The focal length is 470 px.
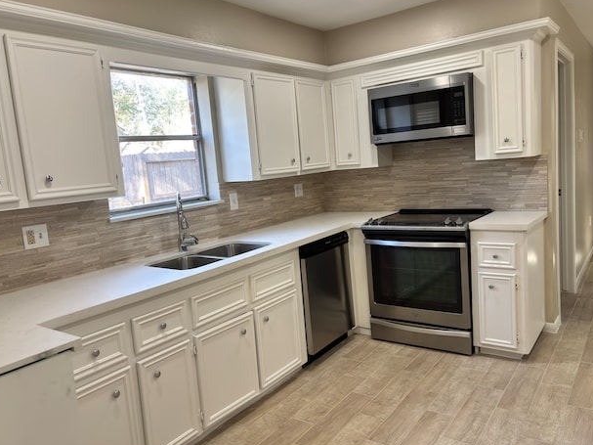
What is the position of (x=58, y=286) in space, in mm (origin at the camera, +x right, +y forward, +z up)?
(-1181, 2350, -315)

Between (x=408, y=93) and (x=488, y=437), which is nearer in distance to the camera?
(x=488, y=437)

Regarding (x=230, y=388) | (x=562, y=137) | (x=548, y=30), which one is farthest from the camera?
(x=562, y=137)

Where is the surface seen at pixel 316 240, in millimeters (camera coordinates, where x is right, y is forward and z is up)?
(136, 3263, -122)

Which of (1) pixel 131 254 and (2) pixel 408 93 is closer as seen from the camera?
(1) pixel 131 254

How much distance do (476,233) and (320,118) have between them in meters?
1.60

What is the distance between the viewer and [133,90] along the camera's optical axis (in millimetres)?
2937

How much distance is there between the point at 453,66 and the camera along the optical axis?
3.37 m

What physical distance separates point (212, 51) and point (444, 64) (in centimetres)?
167

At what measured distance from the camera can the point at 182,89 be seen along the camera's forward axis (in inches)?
130

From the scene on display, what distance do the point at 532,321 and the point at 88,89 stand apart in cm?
306

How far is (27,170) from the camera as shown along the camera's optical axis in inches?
82.5

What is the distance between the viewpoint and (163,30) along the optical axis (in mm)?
2846

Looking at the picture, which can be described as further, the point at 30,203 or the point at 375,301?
the point at 375,301

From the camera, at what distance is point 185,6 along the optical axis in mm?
2975

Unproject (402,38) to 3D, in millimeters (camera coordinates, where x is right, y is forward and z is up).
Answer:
(846, 3736, 1459)

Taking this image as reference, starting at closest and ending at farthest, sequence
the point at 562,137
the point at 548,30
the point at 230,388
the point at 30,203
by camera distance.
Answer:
the point at 30,203
the point at 230,388
the point at 548,30
the point at 562,137

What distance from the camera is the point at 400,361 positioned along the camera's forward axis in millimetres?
3282

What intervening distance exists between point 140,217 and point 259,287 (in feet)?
2.74

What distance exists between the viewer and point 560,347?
128 inches

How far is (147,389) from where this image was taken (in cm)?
219

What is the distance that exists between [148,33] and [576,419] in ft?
9.89

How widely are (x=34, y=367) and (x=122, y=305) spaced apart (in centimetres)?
55
